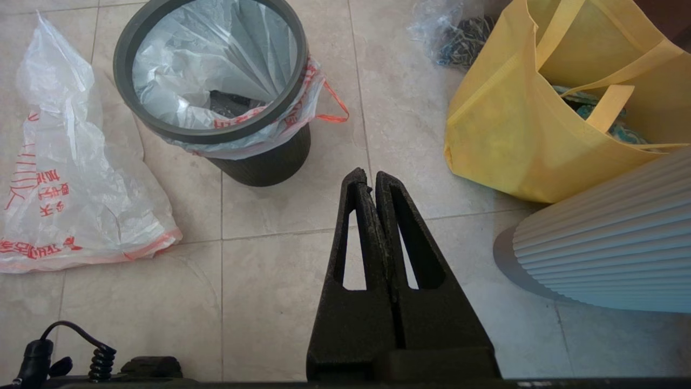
Tell me whether point <107, 198> is closer to the camera than point <510, 27>. Format: JSON Answer: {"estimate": false}
Okay, point <652, 34> versus point <241, 102>: which one's closer to the camera? Format: JSON Answer: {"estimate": "point <652, 34>"}
Which has the lower depth value, point <612, 98> or the white liner bag seen at <205, 71>? Format: JSON Answer: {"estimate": "point <612, 98>"}
Please tell me the depth of point <581, 122> as seen from the camera. (in mm) No need to be exact. Format: JSON Answer: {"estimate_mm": 376}
Report the depth value at point <303, 118>. (in mm) No need to be exact. Format: JSON Answer: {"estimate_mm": 497}
Not the pixel distance, the real one: how far is point <510, 27> from the white liner bag seen at <205, 71> (mm)? No need to be exact. Format: JSON Answer: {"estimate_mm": 431}
